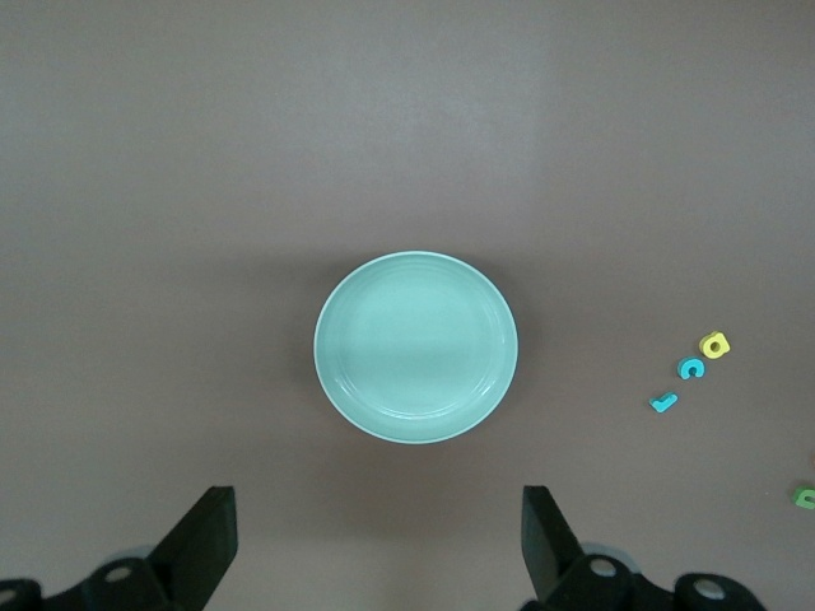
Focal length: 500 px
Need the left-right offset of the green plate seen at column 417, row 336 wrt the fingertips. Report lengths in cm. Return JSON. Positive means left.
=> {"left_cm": -1.5}
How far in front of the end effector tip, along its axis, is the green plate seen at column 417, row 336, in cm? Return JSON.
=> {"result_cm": 33.8}
